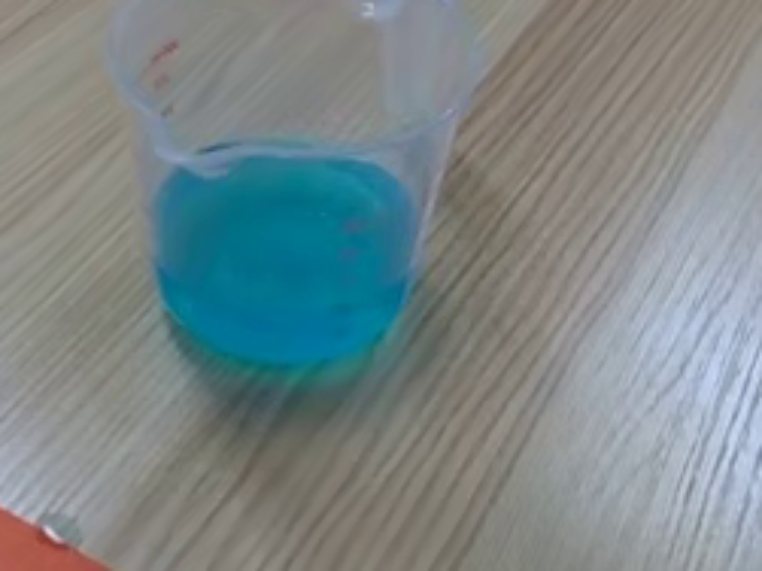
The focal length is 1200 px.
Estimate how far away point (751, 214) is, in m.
0.395
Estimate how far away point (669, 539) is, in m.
0.303
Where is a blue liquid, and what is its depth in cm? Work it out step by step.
Pixel: (280, 253)
Edges: (156, 259), (411, 259)
Span in the image = 411 - 156 = 255 px
Real span ≈ 7.0 cm
Distance from the camera = focal length × real span / span in the image = 1200 × 7.0 / 255 = 32.9 cm
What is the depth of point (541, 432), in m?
0.326
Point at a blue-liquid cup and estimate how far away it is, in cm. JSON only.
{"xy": [299, 80], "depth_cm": 35.8}
